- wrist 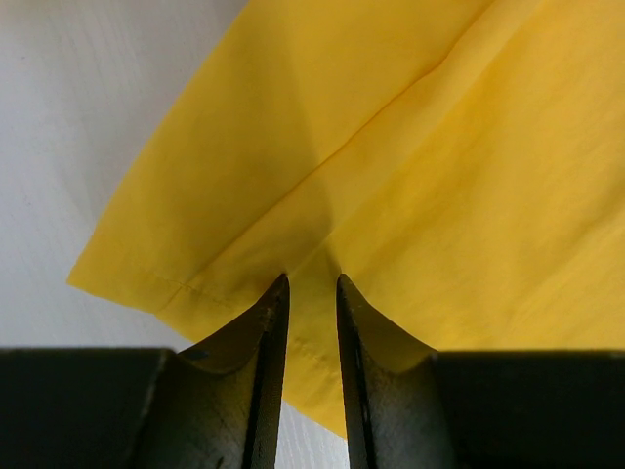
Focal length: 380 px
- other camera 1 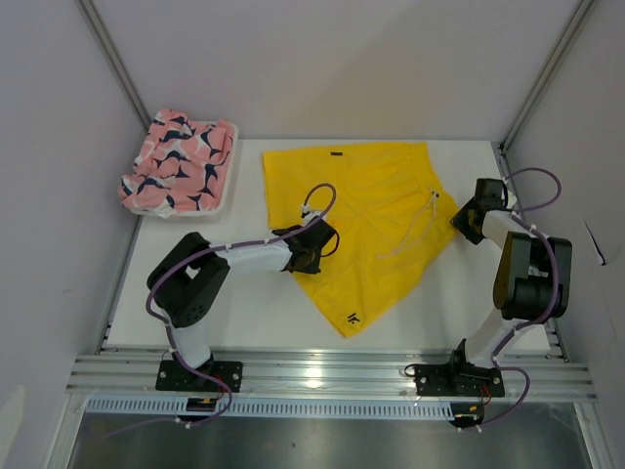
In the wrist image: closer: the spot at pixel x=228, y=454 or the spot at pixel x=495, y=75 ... spot at pixel x=228, y=454
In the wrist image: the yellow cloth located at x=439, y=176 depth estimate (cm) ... 15.1
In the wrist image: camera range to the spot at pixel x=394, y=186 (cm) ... 15.3
